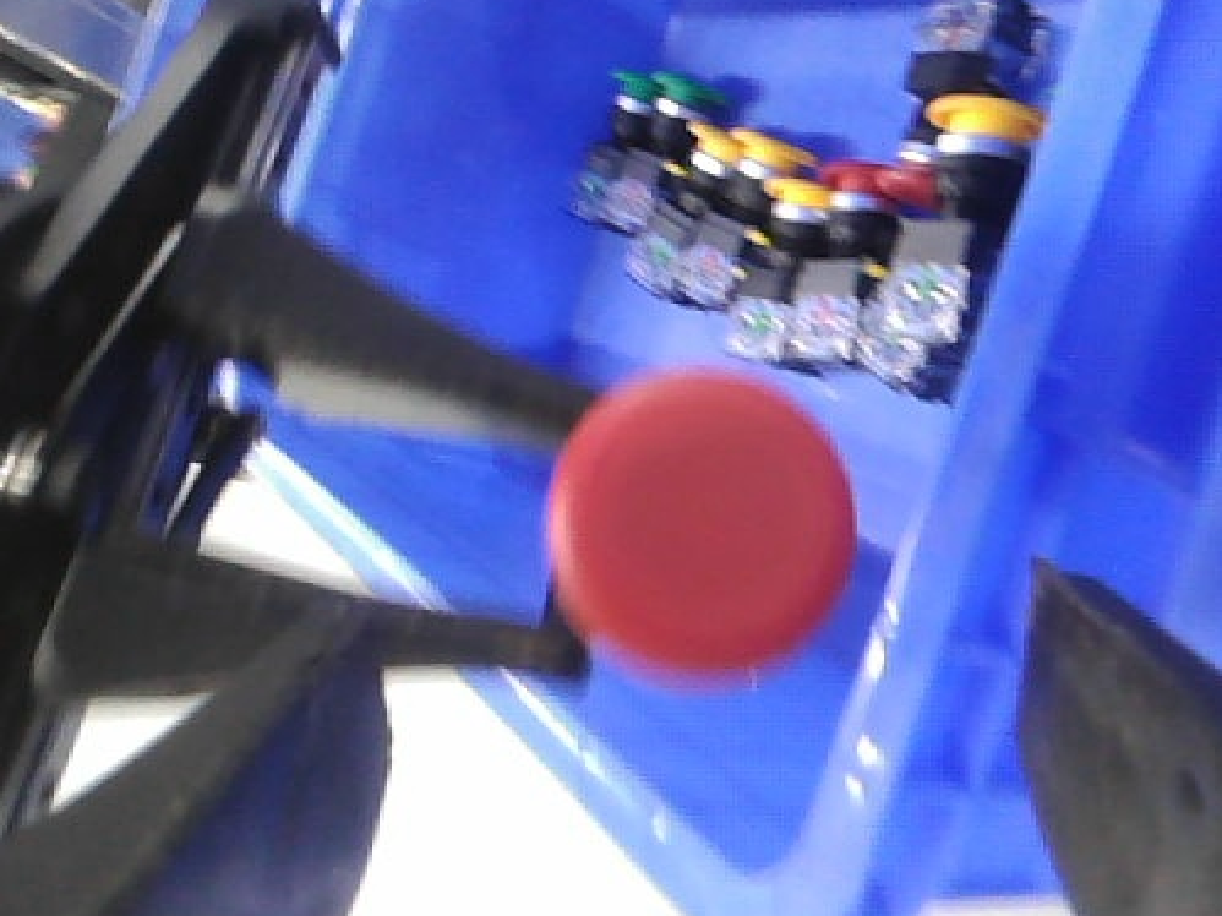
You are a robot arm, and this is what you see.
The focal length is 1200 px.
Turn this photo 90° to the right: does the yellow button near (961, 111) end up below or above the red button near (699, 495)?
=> below
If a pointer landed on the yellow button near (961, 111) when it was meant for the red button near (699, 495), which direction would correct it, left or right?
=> left
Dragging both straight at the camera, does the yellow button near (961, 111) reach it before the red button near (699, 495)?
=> no
